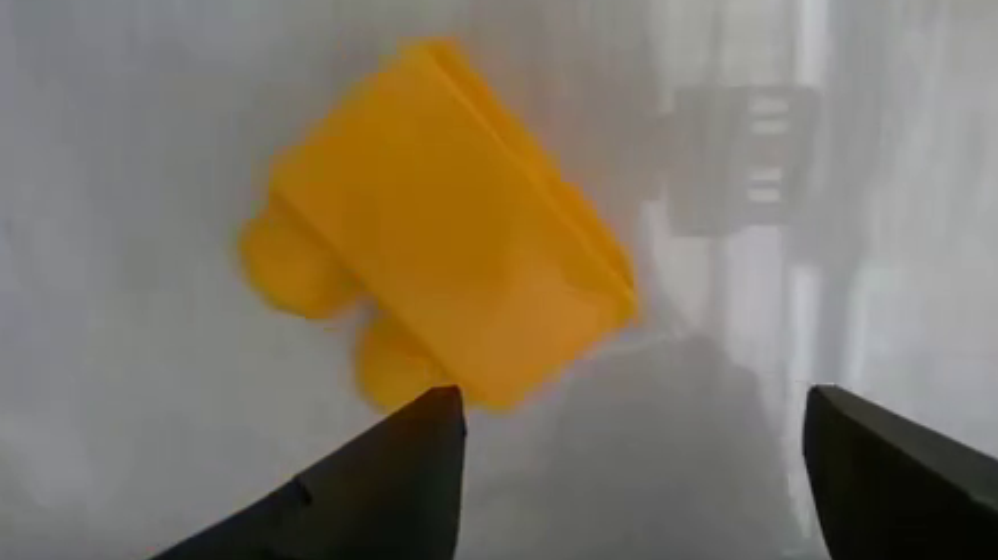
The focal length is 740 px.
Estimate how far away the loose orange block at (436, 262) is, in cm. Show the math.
Physical span ≈ 6.6 cm
Edges: (319, 123), (541, 386)
Apparent span = √((541 − 319)² + (386 − 123)²) = 344 px
Depth = focal length × physical span / apparent span = 740 × 6.6 / 344 = 14.2 cm
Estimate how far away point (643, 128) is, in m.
0.164
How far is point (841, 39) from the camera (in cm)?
15.6
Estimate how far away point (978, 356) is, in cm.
18.0
